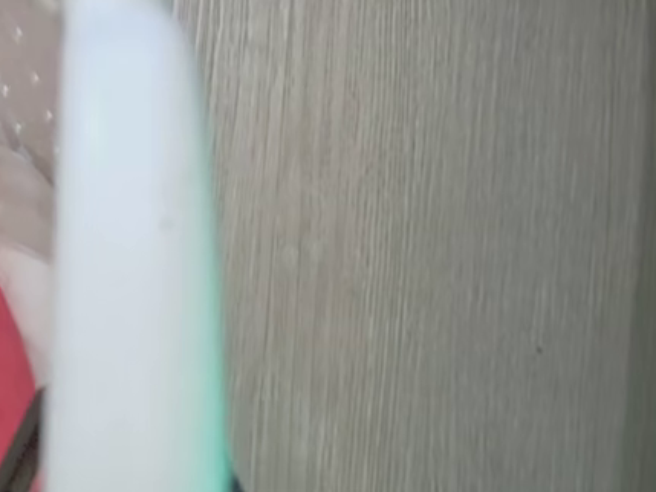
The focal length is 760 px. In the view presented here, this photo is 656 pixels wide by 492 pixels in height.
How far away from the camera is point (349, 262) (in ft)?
0.955

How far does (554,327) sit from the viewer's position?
296 millimetres

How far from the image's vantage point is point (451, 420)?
28.8 cm

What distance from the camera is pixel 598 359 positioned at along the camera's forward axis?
297 mm

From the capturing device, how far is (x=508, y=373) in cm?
29.2

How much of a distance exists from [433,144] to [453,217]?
0.028m

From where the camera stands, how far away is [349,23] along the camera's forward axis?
11.82 inches

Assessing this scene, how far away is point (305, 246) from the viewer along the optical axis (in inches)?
11.41

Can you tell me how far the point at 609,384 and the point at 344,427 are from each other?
0.299 feet

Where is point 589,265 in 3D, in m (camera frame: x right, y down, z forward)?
(0.088, 0.007, 0.300)

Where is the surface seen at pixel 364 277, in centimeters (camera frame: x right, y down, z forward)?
(1.2, 1.1, 29.1)

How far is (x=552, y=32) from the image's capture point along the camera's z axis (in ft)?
1.009

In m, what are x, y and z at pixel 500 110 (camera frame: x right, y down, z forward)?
(0.059, -0.049, 0.303)

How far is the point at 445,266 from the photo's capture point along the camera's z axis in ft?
0.966

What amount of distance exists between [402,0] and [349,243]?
0.307 feet
